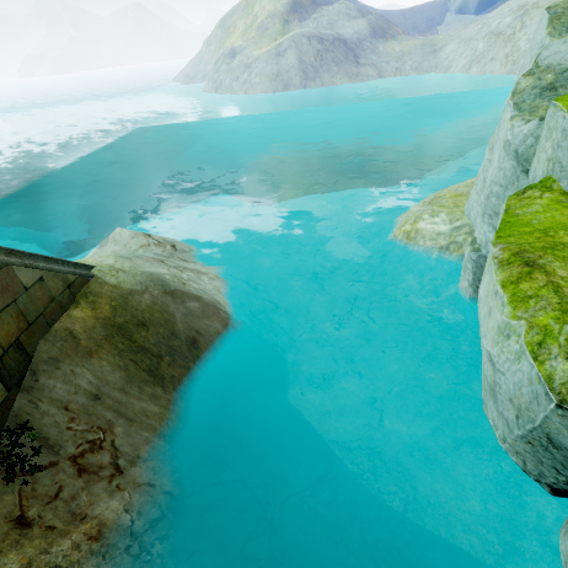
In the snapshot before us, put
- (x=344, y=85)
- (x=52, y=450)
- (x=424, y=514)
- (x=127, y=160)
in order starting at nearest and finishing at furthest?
(x=424, y=514)
(x=52, y=450)
(x=344, y=85)
(x=127, y=160)

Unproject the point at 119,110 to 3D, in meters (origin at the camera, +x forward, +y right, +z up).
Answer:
(68.62, -26.25, 28.24)

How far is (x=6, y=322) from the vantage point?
4788mm

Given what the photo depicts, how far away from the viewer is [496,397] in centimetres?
293

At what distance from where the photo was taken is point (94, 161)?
43638 mm

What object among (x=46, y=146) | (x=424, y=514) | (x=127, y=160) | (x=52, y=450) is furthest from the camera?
(x=46, y=146)

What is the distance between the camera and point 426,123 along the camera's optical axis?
29656 mm

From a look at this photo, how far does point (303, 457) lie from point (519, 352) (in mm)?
3488

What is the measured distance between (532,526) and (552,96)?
566cm

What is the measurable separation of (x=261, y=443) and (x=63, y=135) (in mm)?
72667

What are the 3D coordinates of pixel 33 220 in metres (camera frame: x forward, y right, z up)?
(33.28, -19.30, 4.87)

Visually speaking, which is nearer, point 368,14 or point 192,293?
point 192,293

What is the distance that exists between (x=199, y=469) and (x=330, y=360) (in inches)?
108

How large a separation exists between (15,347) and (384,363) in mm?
5110

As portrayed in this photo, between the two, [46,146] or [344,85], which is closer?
[344,85]

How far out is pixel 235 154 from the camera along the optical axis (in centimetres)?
3535

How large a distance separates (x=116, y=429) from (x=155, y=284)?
237 cm

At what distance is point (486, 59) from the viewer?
32.9 m

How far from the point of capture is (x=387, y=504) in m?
4.45

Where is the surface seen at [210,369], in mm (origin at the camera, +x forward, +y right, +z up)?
(6507, -1151, -1400)

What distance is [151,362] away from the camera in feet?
19.3

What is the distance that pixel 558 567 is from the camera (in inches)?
143

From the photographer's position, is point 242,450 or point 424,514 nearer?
point 424,514
